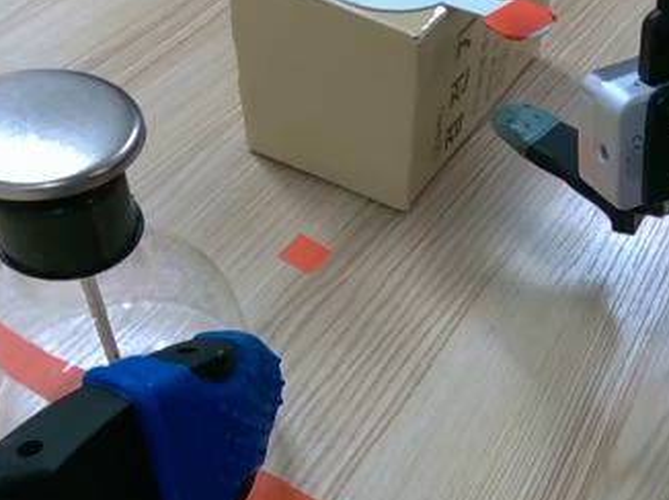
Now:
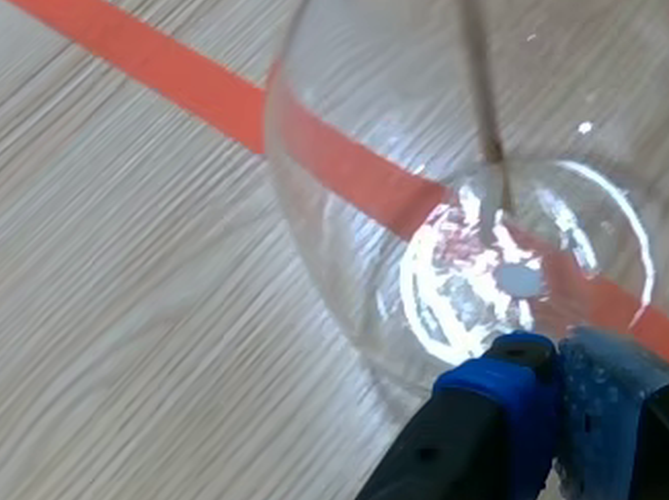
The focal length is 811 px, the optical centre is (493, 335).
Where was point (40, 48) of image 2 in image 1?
out of view
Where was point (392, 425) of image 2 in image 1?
out of view
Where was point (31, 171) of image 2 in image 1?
out of view
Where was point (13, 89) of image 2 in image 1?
out of view
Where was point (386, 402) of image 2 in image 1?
out of view
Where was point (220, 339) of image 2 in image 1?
out of view
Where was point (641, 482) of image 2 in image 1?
on the gripper
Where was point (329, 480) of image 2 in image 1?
out of view
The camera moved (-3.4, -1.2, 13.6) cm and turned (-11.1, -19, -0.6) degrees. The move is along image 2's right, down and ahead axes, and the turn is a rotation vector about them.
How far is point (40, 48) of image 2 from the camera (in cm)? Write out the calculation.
Same point in image 1: out of view, so can't triangulate
Depth by eye ≈ 28.4 cm
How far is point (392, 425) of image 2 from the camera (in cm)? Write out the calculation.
Same point in image 1: out of view, so can't triangulate
Depth by eye ≈ 20.2 cm
